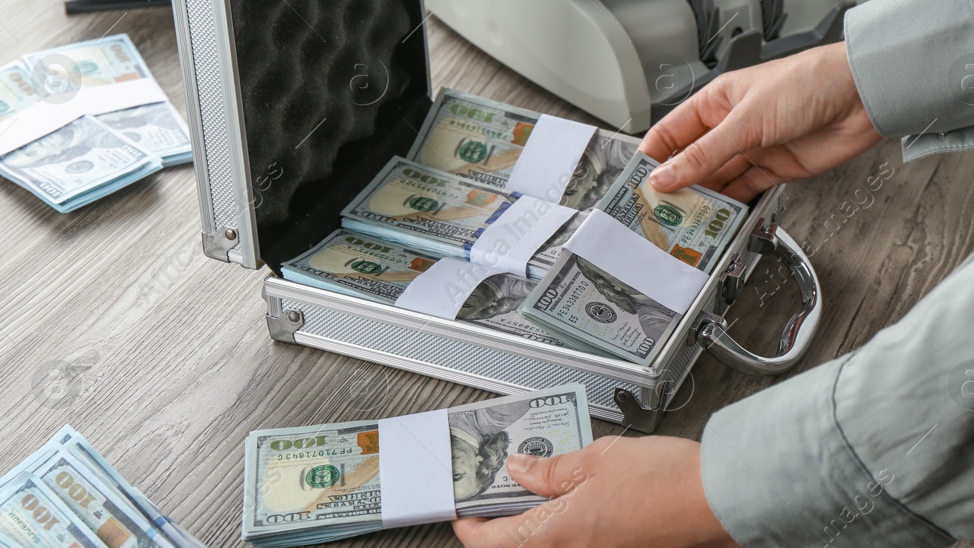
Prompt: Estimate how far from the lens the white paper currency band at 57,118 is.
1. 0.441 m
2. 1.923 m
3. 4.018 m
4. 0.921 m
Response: 4. 0.921 m

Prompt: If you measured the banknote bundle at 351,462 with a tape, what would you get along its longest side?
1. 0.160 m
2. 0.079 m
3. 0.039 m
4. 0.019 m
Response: 1. 0.160 m

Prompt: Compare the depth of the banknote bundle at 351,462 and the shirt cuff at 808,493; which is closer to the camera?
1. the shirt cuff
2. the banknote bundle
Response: 1. the shirt cuff

